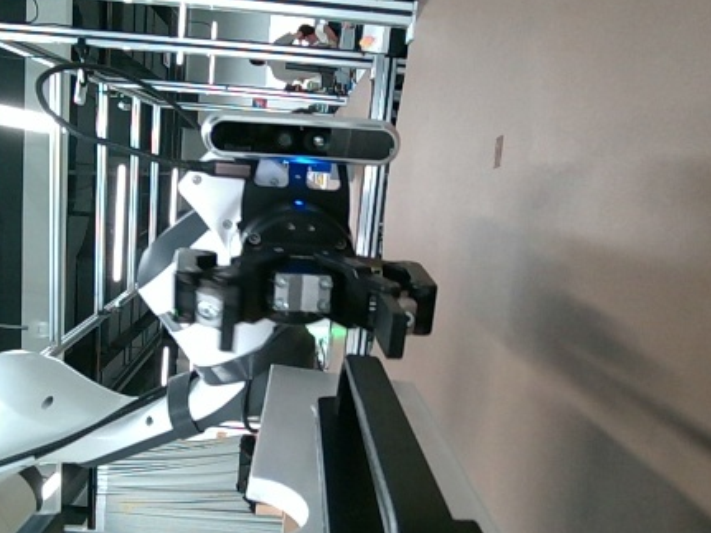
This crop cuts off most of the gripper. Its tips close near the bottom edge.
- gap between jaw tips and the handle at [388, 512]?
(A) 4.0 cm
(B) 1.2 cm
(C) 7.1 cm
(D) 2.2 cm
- A
